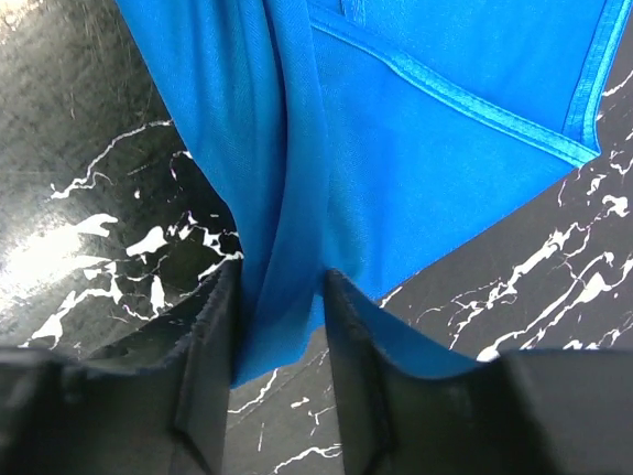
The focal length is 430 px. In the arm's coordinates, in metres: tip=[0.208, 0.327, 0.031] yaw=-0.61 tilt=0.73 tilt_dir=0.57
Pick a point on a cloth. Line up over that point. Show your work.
Cloth: pixel (374, 104)
Spot straight below the gripper: (280, 278)
Gap right in the picture ≈ 0.041 m
Gap up in the picture ≈ 0.059 m
Picture right, in the arm's axes = (cos(yaw), sin(yaw)) = (cos(-0.61), sin(-0.61)) = (0.820, -0.573)
Picture up, in the arm's axes = (-sin(yaw), cos(yaw)) = (0.573, 0.820)
Move = gap right × picture right + gap up × picture up = 0.041 × (0.820, -0.573) + 0.059 × (0.573, 0.820) = (0.067, 0.025) m
New position = tip + move = (0.208, 0.327) + (0.067, 0.025) = (0.275, 0.352) m
Length of the move = √(0.067² + 0.025²) = 0.072 m
Lined up to begin with (within 0.02 m)? 0.072 ≥ 0.02, so no
